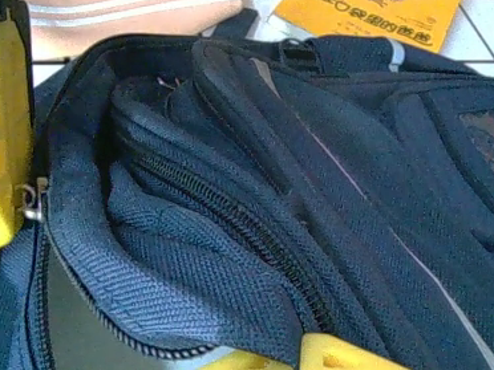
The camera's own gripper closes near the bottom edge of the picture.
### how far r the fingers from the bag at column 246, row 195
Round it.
5 centimeters.

